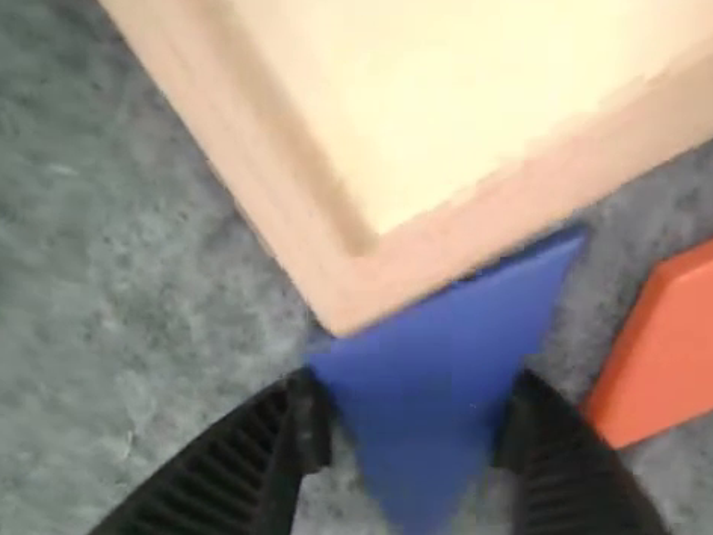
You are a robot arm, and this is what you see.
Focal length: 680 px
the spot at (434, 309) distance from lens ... 4.2in
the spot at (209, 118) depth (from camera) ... 3.8in
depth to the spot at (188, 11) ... 3.7in
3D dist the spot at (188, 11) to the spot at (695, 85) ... 2.8in
